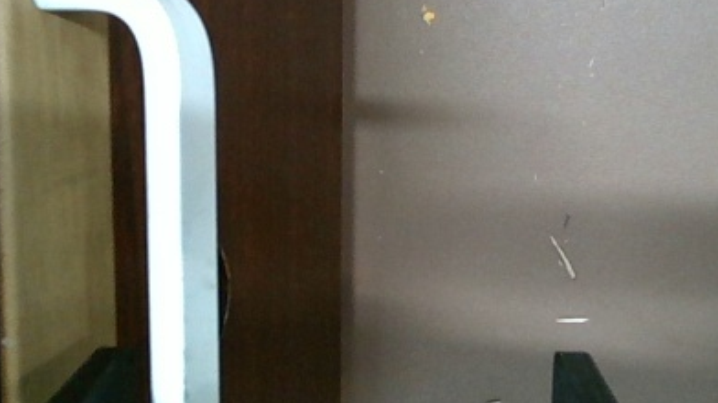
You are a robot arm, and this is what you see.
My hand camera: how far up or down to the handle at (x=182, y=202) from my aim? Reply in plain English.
Moving 4.7 centimeters up aligns it.

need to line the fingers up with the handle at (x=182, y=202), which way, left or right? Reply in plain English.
Hmm, left.

